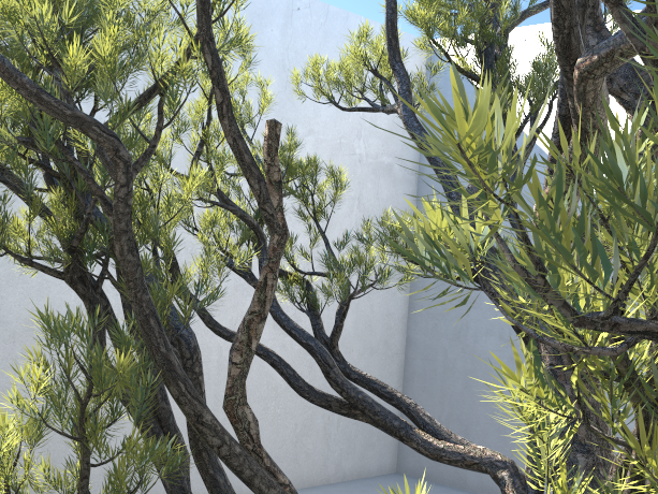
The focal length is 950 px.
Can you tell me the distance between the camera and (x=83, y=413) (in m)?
0.98

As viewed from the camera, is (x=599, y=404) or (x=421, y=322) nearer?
(x=599, y=404)

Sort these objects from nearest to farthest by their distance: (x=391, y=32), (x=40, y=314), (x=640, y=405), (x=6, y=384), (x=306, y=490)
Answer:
(x=640, y=405) → (x=40, y=314) → (x=391, y=32) → (x=6, y=384) → (x=306, y=490)

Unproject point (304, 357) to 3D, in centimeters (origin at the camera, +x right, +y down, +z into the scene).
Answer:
(-14, 63, 537)

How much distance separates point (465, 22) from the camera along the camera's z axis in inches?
83.5

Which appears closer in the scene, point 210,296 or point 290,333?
point 210,296

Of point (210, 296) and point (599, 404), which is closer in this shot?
point (210, 296)

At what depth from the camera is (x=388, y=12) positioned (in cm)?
200

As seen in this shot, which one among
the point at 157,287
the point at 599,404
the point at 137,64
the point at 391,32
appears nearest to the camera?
the point at 157,287

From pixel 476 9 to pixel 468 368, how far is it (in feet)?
12.7

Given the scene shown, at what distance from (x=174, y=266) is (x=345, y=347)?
3775 mm

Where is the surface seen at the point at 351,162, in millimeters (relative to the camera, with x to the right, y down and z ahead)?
(131, -492, 5606)

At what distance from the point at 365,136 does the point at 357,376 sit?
3.77m

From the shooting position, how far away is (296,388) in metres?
1.93

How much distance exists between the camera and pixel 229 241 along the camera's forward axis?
1.98 metres

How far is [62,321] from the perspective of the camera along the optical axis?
1016 mm

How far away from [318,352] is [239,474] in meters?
0.82

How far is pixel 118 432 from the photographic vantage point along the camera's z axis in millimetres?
4453

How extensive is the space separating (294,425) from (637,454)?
4.98 m

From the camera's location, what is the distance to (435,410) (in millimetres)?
5861

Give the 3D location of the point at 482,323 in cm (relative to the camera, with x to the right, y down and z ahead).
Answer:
(91, 46, 567)

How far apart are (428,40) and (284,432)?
11.2 ft

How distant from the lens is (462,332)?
5.77m
